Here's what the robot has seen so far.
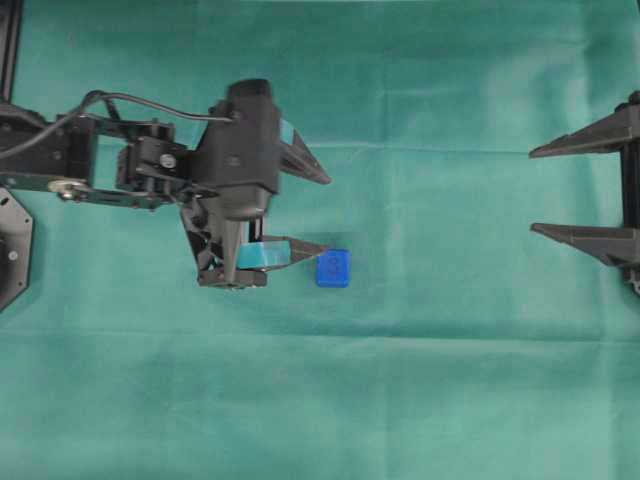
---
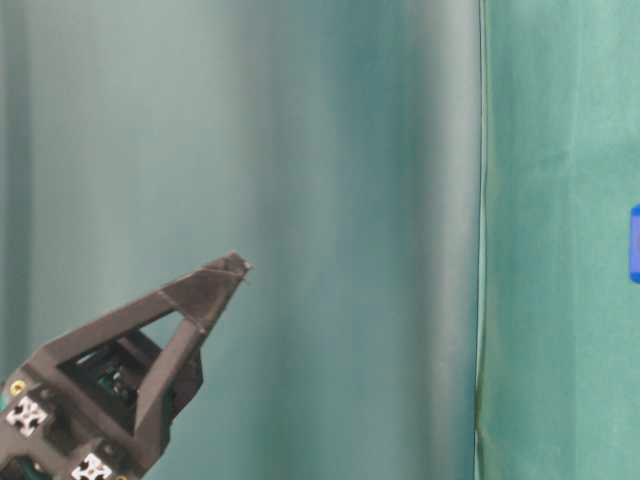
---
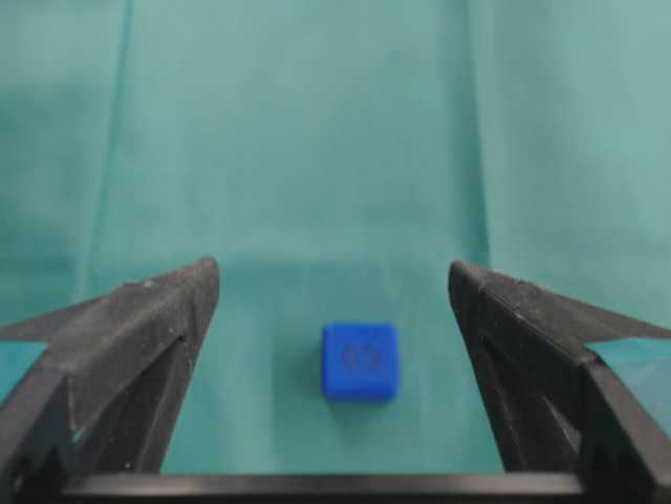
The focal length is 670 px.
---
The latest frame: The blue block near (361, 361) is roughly 3.9 cm across.
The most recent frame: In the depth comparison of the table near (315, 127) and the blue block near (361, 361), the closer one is the blue block.
